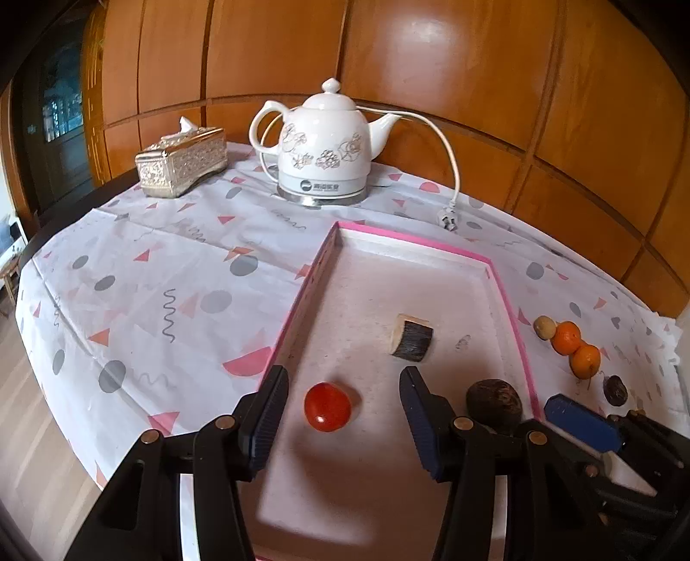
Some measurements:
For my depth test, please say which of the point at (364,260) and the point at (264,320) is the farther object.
the point at (364,260)

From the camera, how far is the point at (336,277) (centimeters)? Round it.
26 centimeters

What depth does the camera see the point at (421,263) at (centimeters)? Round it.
29 centimeters

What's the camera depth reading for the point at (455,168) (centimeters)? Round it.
33 centimeters

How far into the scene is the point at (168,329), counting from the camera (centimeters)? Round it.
19 centimeters

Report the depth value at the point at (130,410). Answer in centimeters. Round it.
13 centimeters

